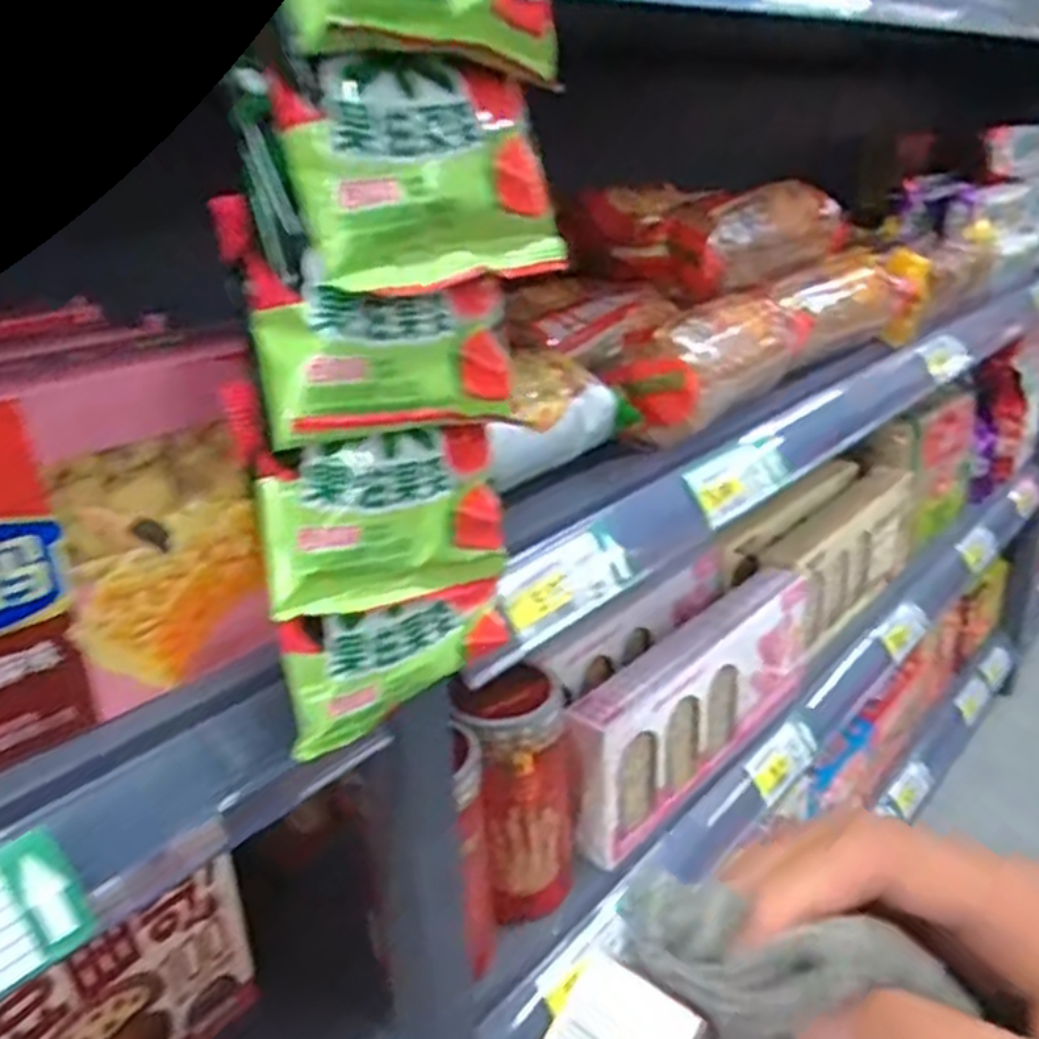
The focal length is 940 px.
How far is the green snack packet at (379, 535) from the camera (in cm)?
32.1
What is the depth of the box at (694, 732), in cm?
69.7
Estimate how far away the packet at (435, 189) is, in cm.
29.2
